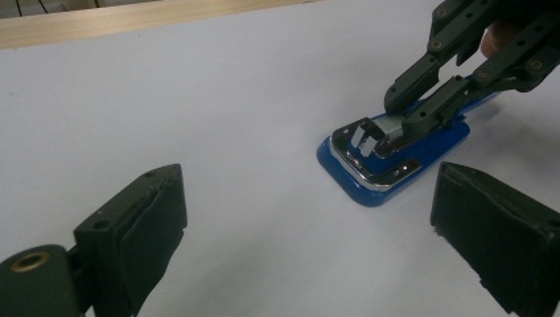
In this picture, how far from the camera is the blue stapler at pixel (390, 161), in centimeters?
18.6 cm

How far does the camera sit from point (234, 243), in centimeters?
15.5 cm

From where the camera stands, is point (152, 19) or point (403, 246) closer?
point (403, 246)

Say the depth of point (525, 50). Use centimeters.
14.9 cm

